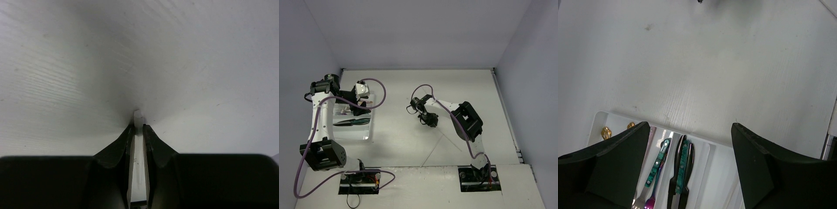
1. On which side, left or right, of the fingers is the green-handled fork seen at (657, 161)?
left
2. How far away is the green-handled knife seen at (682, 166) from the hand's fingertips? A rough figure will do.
roughly 24 cm
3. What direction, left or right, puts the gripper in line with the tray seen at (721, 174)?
right
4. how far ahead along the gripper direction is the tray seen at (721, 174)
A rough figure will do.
roughly 4 cm
